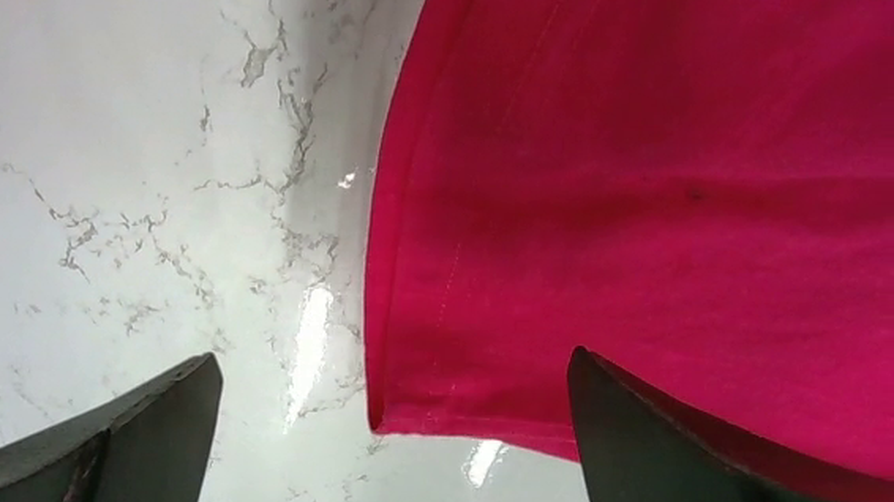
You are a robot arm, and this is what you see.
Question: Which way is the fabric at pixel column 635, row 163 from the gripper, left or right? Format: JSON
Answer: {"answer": "right"}

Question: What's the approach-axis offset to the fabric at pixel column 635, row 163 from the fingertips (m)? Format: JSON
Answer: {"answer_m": 0.037}

